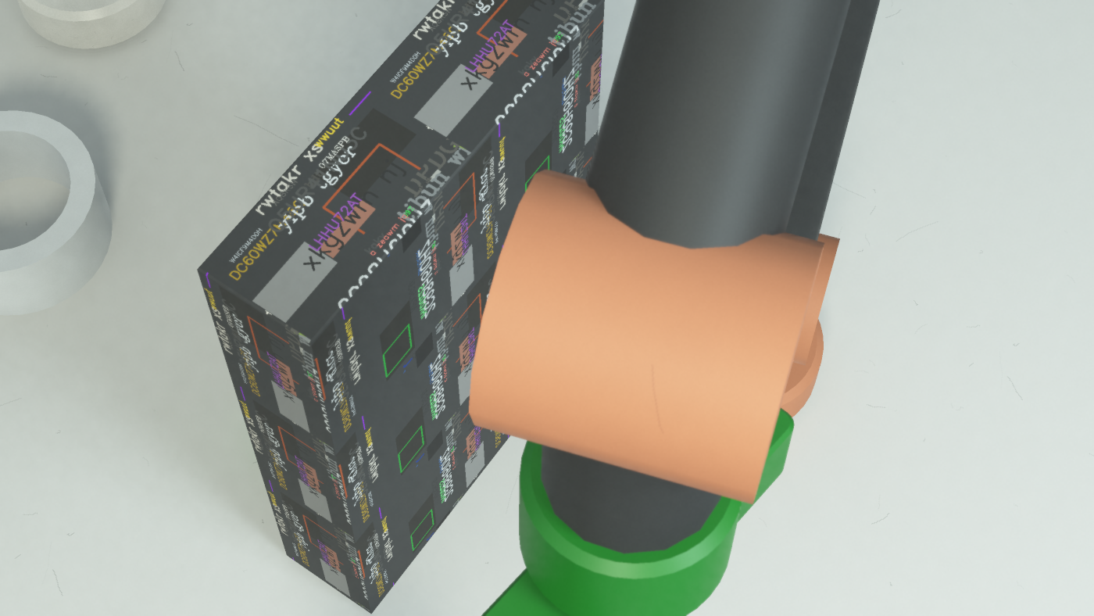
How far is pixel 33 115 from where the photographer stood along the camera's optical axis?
107.7cm

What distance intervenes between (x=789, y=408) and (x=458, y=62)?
32.8 cm

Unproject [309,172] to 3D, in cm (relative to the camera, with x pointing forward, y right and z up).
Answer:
(76.0, -9.3, 5.3)

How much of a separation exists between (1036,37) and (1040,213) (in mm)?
122

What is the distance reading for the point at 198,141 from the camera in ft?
3.697

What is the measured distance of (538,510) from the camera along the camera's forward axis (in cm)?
53.0

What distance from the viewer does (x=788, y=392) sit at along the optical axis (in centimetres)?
101.5

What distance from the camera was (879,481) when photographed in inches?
40.52

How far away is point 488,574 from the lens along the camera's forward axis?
100.4cm

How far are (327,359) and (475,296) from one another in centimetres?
12.9

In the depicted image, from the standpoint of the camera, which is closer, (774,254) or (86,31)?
(774,254)

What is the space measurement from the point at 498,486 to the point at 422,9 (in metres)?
0.312

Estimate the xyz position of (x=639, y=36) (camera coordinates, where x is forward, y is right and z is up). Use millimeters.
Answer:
(466, 22, 65)

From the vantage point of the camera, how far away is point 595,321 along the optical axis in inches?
17.60

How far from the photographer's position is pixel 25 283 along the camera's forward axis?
1.046 meters

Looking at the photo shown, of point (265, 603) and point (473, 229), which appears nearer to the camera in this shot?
point (473, 229)

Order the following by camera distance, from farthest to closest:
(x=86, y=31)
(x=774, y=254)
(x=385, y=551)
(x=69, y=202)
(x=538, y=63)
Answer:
1. (x=86, y=31)
2. (x=69, y=202)
3. (x=385, y=551)
4. (x=538, y=63)
5. (x=774, y=254)

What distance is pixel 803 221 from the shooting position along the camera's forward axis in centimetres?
90.8

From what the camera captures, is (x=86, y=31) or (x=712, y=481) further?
(x=86, y=31)

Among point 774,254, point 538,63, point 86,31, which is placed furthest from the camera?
point 86,31

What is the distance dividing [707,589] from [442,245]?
0.907 ft

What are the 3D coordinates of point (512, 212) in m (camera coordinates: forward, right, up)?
(0.844, -0.015, 0.041)

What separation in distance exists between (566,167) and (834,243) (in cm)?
16.0
